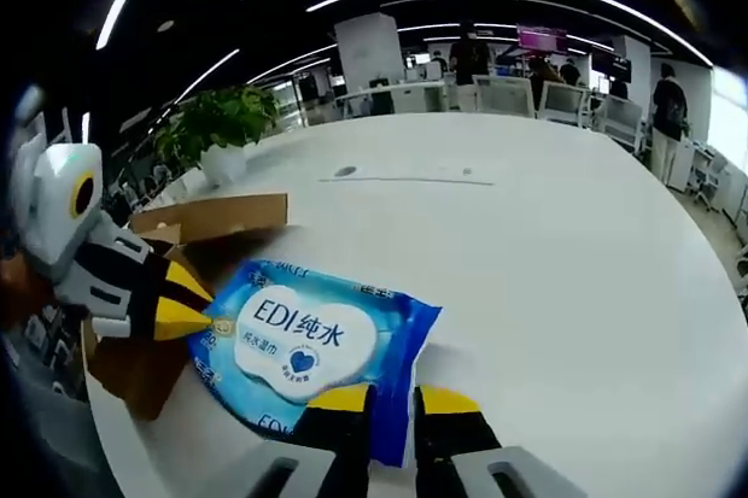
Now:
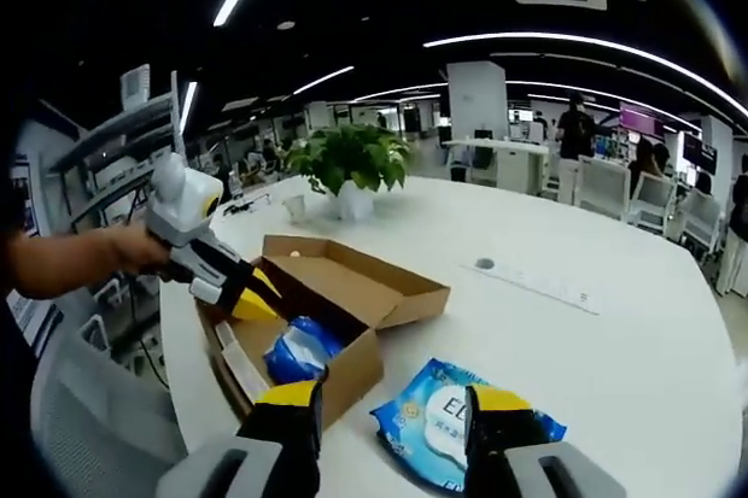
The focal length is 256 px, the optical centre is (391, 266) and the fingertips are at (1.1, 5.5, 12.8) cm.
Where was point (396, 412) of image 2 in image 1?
[206, 332]
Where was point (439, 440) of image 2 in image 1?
[247, 357]
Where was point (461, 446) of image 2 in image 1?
[272, 361]
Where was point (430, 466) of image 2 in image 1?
[243, 394]
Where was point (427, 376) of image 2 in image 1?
[243, 284]
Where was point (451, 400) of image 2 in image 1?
[264, 304]
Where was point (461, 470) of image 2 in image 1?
[280, 398]
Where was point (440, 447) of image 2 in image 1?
[248, 367]
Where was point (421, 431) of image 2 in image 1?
[232, 349]
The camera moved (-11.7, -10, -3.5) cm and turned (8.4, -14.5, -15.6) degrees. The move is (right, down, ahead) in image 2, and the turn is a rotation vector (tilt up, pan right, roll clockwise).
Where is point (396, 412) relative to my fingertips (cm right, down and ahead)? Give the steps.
In image 1: (206, 332)
Lens distortion: too large to triangulate
Depth by eye ≈ 21.4 cm
Right of the camera ≈ 0.4 cm
Down from the camera ≈ 13.9 cm
From the fingertips = (right, down, depth) - fingertips = (0.4, 13.9, 21.4) - (1.1, 5.5, 12.8) = (-0.7, 8.4, 8.6) cm
If I closed now, would that point be between the fingertips? no
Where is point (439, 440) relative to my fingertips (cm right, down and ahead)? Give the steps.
In image 1: (247, 357)
Lens distortion: too large to triangulate
Depth by eye ≈ 19.0 cm
Right of the camera ≈ 4.4 cm
Down from the camera ≈ 15.8 cm
From the fingertips = (right, down, depth) - fingertips = (4.4, 15.8, 19.0) - (1.1, 5.5, 12.8) = (3.3, 10.3, 6.2) cm
If I closed now, would that point be between the fingertips? no
